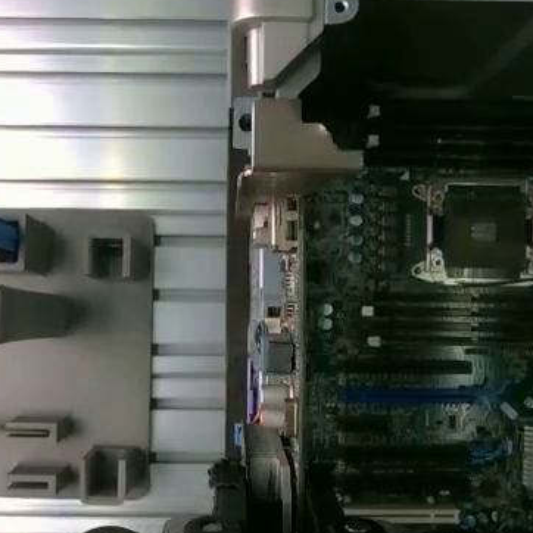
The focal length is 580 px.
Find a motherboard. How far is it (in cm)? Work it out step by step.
Location: (488, 365)
Endpoints: (489, 174), (489, 530)
Apparent span = 530 - 174 = 356 px
True span ≈ 25.3 cm
Depth = focal length · true span / apparent span = 580 · 25.3 / 356 = 41.2 cm
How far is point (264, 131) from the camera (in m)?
0.127
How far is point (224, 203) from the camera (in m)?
0.424
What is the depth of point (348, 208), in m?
0.407
